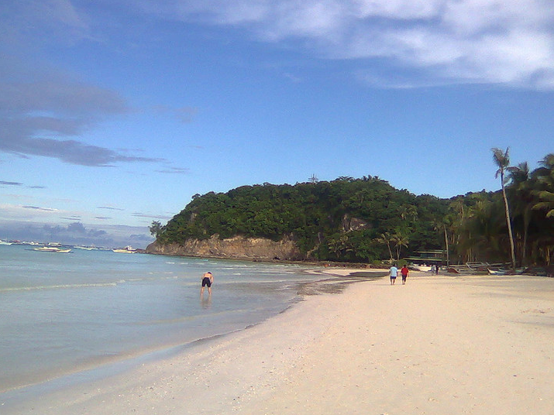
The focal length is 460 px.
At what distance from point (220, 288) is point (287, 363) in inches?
687

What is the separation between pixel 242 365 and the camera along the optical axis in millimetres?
7150

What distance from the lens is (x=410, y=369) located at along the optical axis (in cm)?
612

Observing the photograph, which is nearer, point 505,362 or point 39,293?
point 505,362

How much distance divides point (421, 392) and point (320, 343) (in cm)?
363

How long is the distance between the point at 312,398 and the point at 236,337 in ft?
15.7

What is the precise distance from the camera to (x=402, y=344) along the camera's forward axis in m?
7.86

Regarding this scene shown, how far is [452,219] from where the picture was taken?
2345 inches

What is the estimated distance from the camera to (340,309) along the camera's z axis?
14.8m

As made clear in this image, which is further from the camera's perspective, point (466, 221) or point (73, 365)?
point (466, 221)

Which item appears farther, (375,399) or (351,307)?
(351,307)

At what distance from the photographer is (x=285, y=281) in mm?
33187

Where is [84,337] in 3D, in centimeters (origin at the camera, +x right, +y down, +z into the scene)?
(-404, 275, 977)

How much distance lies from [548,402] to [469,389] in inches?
31.2

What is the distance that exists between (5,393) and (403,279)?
2463 centimetres

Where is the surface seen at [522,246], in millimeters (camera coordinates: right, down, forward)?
(20382, 3260, 38068)

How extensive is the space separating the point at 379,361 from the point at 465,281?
23.5m

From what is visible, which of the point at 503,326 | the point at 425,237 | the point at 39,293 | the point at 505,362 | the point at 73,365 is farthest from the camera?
the point at 425,237

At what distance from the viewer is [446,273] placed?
4227 cm

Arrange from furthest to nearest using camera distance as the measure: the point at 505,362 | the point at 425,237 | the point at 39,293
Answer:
the point at 425,237 > the point at 39,293 > the point at 505,362

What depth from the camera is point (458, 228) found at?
5226 centimetres

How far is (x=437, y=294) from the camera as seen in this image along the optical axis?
18.6 metres

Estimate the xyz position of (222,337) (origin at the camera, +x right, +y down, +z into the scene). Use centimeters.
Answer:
(-117, 282, 997)
